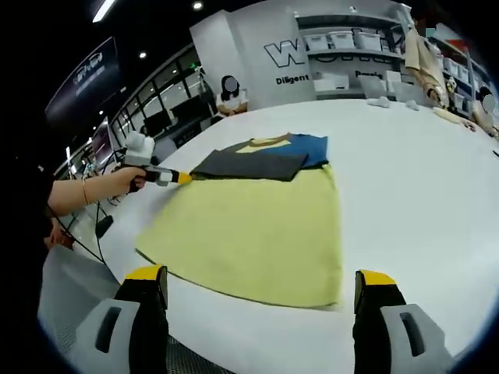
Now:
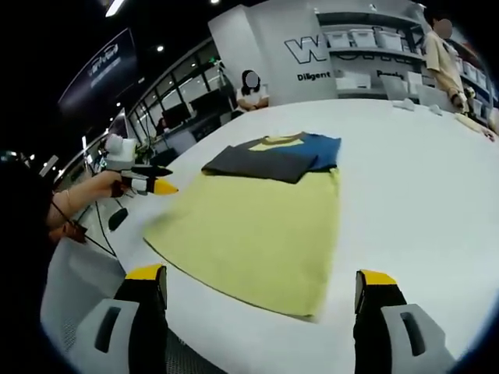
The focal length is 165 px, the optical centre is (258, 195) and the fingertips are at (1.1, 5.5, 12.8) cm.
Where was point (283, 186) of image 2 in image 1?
[278, 185]
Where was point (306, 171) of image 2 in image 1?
[299, 168]
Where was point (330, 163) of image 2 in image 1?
[322, 160]
